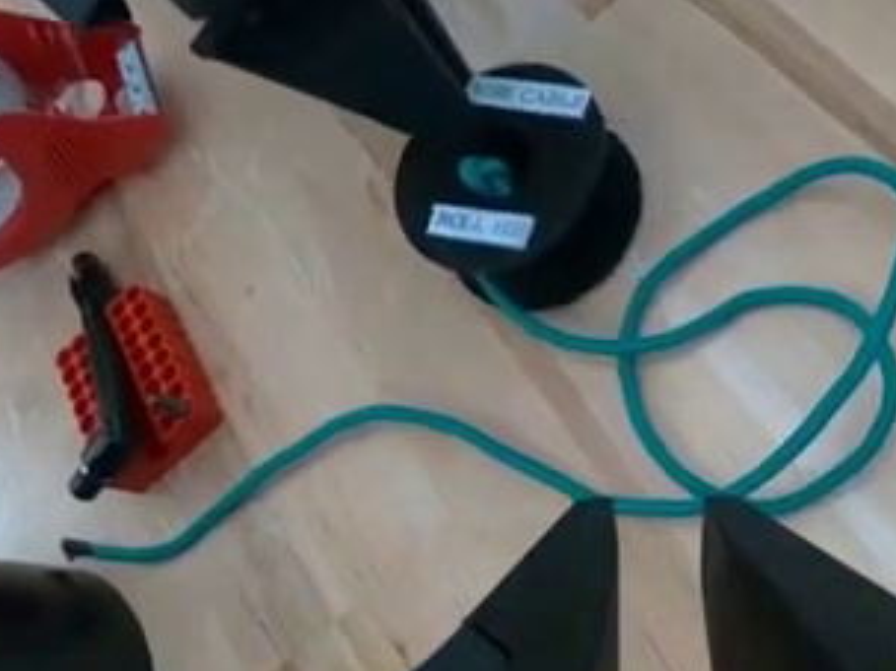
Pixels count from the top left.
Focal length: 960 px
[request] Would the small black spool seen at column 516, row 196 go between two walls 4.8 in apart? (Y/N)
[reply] Y
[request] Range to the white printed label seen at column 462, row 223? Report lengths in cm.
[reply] 27 cm
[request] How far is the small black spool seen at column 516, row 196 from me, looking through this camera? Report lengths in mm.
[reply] 267 mm
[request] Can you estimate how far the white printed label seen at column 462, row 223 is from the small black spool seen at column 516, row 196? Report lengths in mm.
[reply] 17 mm
